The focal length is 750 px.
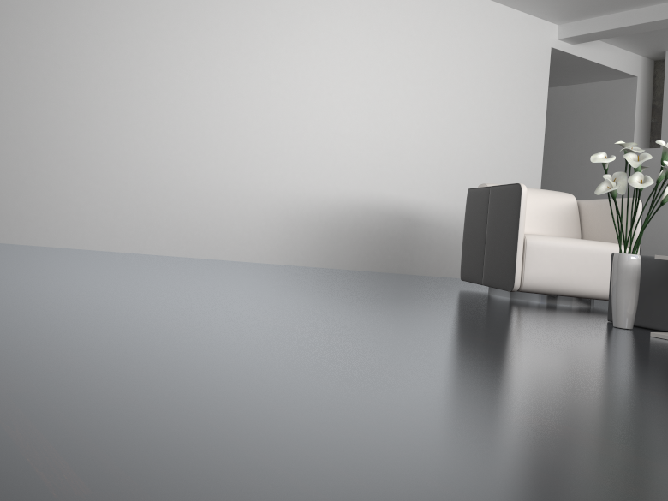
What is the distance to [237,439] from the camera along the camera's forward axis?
97 cm

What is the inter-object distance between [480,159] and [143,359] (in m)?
5.56

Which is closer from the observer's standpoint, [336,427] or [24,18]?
[336,427]

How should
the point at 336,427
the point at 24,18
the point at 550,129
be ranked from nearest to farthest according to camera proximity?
the point at 336,427 < the point at 24,18 < the point at 550,129

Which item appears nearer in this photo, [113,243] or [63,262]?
[63,262]

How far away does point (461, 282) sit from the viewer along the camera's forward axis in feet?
19.4

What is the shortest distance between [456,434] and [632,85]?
304 inches

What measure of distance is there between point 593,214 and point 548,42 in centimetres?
287

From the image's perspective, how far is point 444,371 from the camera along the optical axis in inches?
65.1

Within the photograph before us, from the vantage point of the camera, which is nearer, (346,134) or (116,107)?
(116,107)

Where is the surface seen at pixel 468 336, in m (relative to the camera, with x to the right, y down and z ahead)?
(0.41, 0.26, 2.32)

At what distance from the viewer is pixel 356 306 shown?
2.93 metres

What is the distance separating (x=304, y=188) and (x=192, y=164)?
92 cm

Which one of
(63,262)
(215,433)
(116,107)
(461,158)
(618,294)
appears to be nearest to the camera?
(215,433)

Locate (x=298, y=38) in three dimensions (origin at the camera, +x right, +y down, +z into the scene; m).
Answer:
(-0.27, -1.57, 5.48)

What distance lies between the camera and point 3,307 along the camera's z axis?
1879mm

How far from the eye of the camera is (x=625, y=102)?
798 centimetres

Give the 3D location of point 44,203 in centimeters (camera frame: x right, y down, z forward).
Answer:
(-176, -29, 457)

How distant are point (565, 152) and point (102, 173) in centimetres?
568

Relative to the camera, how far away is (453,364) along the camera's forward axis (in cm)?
176

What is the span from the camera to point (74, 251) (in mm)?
4460

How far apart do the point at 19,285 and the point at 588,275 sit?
309 centimetres

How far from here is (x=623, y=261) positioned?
321cm
